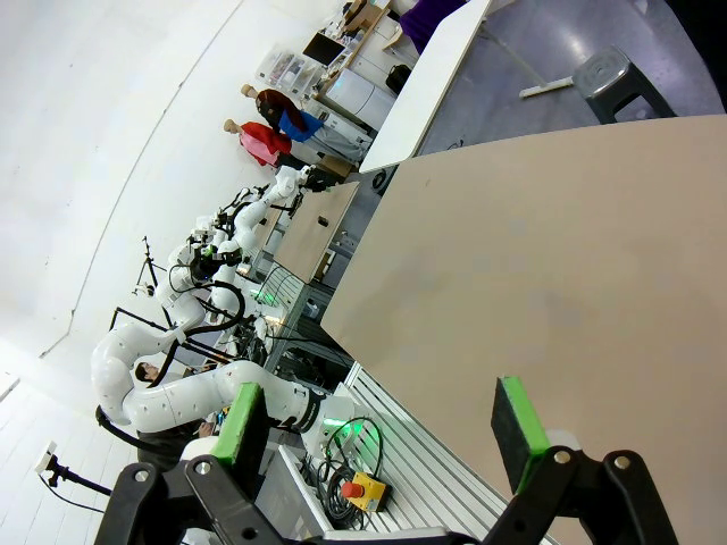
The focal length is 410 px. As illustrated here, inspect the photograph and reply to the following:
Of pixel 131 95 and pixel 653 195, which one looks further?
pixel 131 95

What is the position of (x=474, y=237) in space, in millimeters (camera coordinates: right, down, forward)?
(212, -79, 788)

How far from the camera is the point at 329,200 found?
2.248 m

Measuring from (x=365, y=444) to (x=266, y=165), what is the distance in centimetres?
425.5

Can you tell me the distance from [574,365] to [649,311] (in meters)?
0.121

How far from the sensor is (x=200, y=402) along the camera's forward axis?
2.972 ft

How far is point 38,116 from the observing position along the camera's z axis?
339.0 centimetres

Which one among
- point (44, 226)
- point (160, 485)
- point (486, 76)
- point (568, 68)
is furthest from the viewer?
point (44, 226)

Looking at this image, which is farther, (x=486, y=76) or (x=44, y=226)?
(x=44, y=226)

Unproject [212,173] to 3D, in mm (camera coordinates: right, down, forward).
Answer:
(-1785, -1227, 4511)

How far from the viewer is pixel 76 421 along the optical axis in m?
3.004

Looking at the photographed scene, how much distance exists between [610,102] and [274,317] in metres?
1.914

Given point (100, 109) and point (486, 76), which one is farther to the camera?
point (100, 109)

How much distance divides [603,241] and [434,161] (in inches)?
25.48

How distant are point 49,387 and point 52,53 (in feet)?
12.267

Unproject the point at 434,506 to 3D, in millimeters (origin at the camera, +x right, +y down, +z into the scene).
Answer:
(136, 453, 724)

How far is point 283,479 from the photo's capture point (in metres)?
1.169

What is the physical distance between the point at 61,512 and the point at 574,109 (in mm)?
4221

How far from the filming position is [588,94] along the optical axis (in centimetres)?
127.3

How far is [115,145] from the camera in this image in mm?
3923

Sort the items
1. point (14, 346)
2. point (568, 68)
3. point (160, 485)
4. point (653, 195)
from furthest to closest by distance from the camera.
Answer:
point (14, 346) → point (568, 68) → point (653, 195) → point (160, 485)

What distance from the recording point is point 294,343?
210.0 cm

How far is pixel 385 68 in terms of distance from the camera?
163.63 inches
